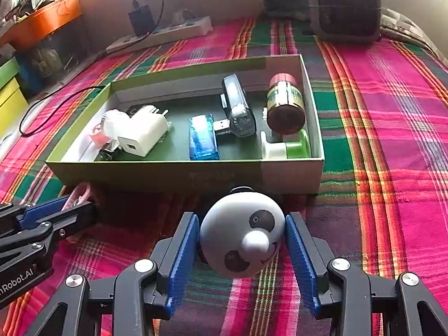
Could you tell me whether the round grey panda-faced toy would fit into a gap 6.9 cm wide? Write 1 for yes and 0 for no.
1
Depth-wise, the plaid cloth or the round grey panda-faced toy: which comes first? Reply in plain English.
Of the round grey panda-faced toy and the plaid cloth, the one nearer the lens is the round grey panda-faced toy.
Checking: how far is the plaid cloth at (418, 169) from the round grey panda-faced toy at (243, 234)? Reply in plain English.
distance from the plaid cloth to the round grey panda-faced toy is roughly 15.0 cm
